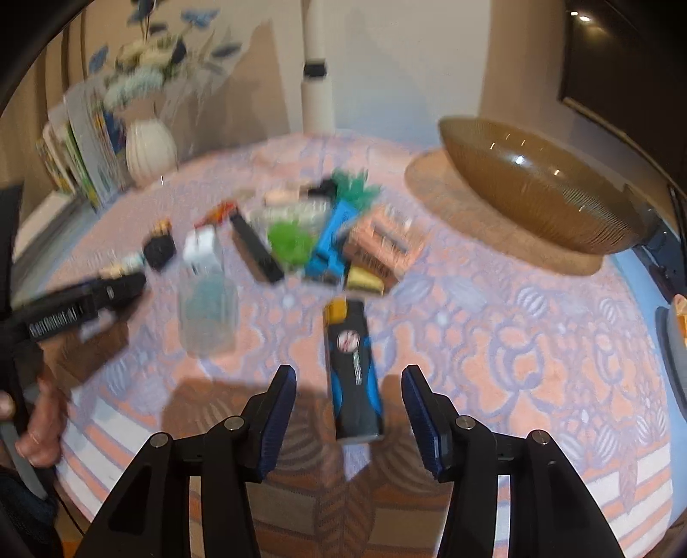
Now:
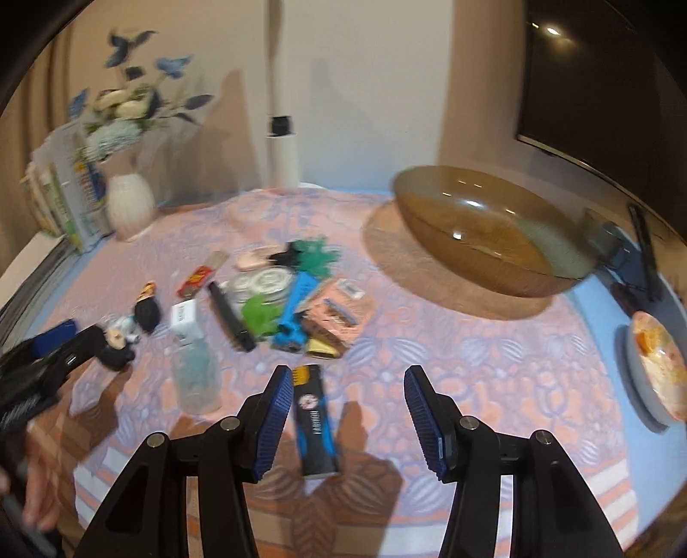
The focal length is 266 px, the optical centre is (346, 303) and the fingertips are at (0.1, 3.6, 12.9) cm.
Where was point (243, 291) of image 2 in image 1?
[272, 222]
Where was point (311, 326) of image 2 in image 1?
[354, 252]
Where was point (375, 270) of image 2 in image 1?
[419, 210]
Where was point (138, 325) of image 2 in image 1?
[146, 264]
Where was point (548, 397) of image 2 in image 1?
[606, 362]
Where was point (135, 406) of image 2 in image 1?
[132, 349]
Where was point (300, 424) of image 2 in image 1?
[336, 372]
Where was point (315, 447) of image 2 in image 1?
[354, 402]
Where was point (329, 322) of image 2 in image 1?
[376, 247]
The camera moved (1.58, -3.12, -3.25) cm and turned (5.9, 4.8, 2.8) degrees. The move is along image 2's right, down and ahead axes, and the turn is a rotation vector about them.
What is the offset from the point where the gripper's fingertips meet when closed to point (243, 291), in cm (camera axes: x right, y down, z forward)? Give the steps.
In image 1: (272, 222)
Lens distortion: too large to triangulate
Estimated depth ≈ 23.5 cm
Right of the camera ≈ -9.6 cm
Down from the camera ≈ -1.1 cm
From the fingertips = (right, down, depth) - fingertips = (-9.6, -1.1, 23.5) - (0.1, 3.6, 12.9) = (-9.7, -4.7, 10.6) cm
Would the fingertips close on that exact spot? no
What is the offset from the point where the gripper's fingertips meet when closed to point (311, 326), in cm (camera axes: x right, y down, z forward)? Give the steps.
In image 1: (354, 252)
Lens distortion: small
Corrected for the turn = (354, 252) rotated by (-5.9, -4.8, -2.8) degrees = (330, 280)
Disparity in y = 280 - 326 = -46 px
Pixels from centre = 280 - 303 = -23 px
Depth = (focal length * move down - pixels from centre * move ahead) / disparity = (266 * (-3.12) - (-23) * (-3.25)) / (-46) = (-829.92 - 74.75) / (-46) = -904.67 / (-46) = 19.7 cm
Right of the camera = (x - centre x) * depth / focal length = (311 - 346) * 19.7 / 266 = -2.6 cm
Down from the camera = (y - centre y) * depth / focal length = (326 - 303) * 19.7 / 266 = 1.7 cm
From the fingertips = (right, down, depth) - fingertips = (-2.6, 1.7, 19.7) - (0.1, 3.6, 12.9) = (-2.7, -1.9, 6.8) cm
Would the fingertips close on that exact spot? no
